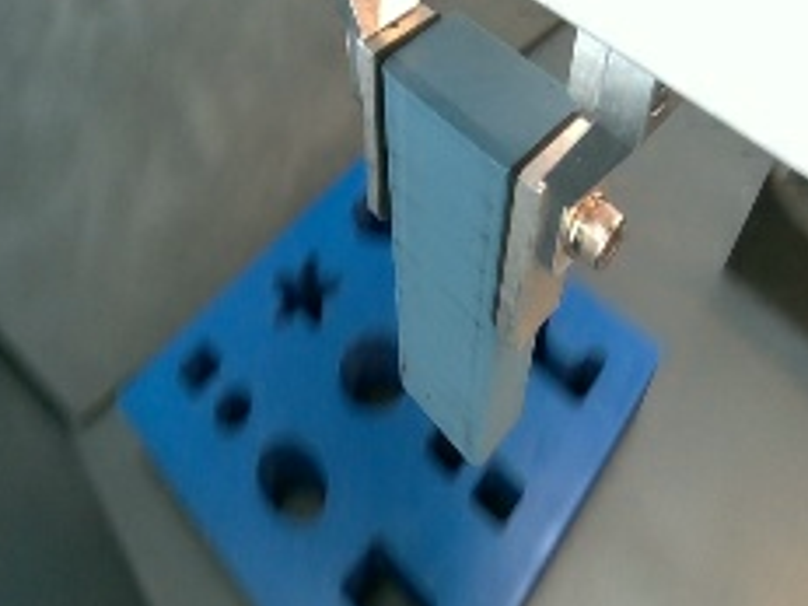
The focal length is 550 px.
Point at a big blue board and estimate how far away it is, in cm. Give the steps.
Pixel: (393, 569)
Edges: (161, 353), (539, 573)
Apparent size = √((539 - 161)² + (573 - 353)²) = 437 px
Actual size ≈ 23.4 cm
Distance = focal length · actual size / apparent size = 550 · 23.4 / 437 = 29.5 cm
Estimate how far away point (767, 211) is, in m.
0.36
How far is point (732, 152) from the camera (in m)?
0.46
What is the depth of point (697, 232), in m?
0.42
